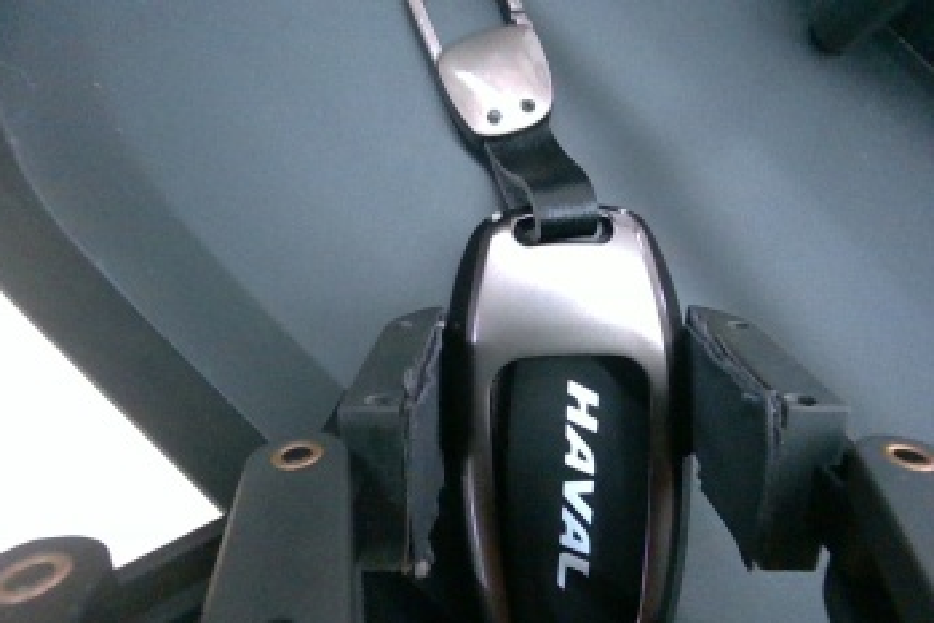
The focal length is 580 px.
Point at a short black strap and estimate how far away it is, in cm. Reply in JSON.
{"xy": [541, 180], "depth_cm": 9.1}
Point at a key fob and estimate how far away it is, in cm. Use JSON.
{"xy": [560, 327], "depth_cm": 8.4}
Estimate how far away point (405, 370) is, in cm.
7.5
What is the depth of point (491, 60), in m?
0.11
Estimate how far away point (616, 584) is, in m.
0.08
